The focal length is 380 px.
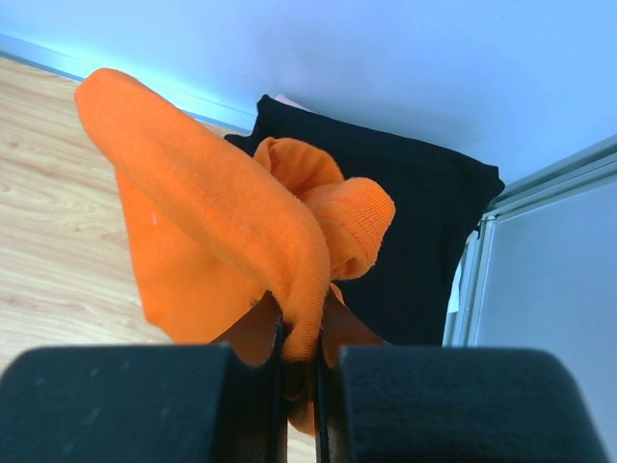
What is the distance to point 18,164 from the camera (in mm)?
418

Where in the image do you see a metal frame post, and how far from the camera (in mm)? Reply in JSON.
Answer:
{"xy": [540, 183], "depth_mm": 434}

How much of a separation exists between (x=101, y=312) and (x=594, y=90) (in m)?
0.506

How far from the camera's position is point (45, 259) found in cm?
40.4

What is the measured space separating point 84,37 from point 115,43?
3.7cm

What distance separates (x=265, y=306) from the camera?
0.344ft

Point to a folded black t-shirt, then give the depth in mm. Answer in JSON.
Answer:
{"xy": [425, 221], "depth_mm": 353}

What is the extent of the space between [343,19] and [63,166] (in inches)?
13.75

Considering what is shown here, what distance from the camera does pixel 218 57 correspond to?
380 mm

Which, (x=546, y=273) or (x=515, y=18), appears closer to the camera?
(x=515, y=18)

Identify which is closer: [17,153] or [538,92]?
[538,92]

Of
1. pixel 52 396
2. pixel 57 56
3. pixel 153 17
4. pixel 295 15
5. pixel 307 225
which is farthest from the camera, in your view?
pixel 57 56

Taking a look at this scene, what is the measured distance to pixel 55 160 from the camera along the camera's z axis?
16.76 inches

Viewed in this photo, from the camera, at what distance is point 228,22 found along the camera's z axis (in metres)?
0.330

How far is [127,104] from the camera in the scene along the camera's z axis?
138 mm

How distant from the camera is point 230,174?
124 millimetres

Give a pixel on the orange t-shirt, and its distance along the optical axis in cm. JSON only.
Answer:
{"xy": [223, 213], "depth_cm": 11.9}

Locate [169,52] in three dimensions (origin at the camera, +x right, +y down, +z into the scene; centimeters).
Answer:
(-14.3, -18.8, 39.3)

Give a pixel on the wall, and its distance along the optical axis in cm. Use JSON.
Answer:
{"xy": [386, 58], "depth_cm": 32.2}

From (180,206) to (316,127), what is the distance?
0.240 meters

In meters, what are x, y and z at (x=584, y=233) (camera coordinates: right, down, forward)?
(0.283, 0.004, 0.371)
